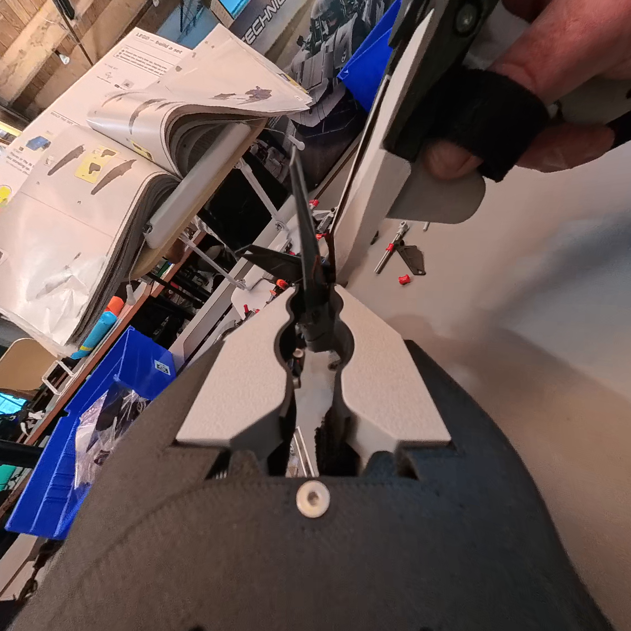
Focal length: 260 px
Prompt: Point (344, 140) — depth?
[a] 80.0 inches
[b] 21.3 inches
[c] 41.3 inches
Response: [b] 21.3 inches

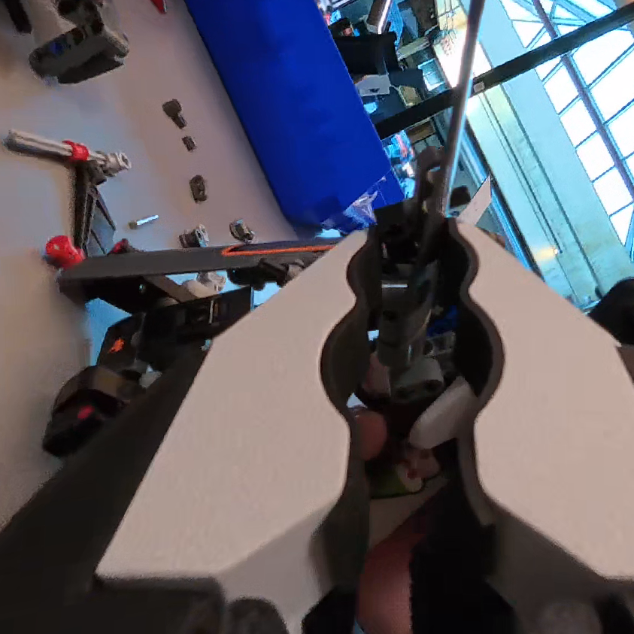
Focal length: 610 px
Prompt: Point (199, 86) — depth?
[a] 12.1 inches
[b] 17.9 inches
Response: [b] 17.9 inches

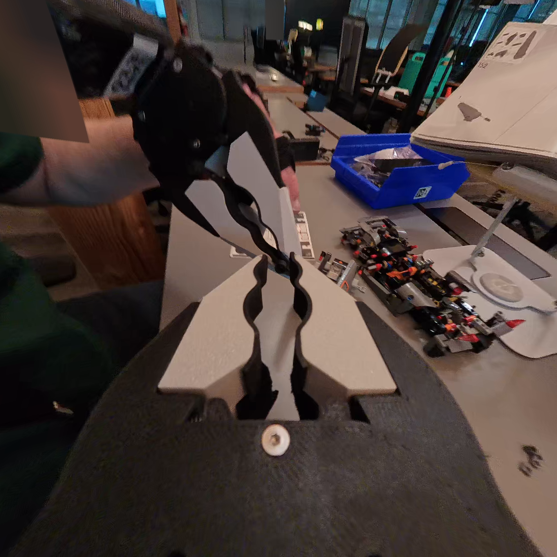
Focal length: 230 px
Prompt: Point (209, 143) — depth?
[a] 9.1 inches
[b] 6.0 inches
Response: [b] 6.0 inches

